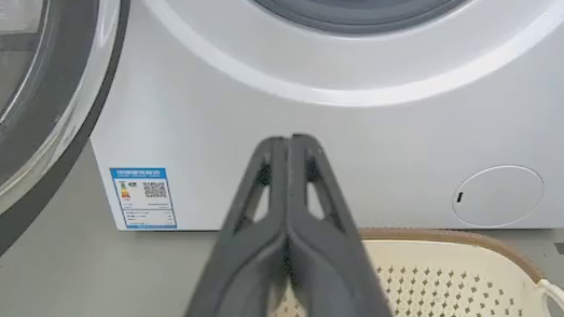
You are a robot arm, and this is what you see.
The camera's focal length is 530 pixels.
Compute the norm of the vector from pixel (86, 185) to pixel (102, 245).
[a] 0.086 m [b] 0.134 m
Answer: [b]
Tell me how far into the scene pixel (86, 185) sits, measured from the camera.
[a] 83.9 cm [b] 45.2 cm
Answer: [a]
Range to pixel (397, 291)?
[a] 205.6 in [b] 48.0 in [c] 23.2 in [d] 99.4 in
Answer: [c]
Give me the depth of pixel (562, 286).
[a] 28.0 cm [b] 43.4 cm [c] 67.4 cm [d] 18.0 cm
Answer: [c]
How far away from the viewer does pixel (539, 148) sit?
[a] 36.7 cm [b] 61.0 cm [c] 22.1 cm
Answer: [b]
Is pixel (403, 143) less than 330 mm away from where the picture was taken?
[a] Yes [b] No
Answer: [b]
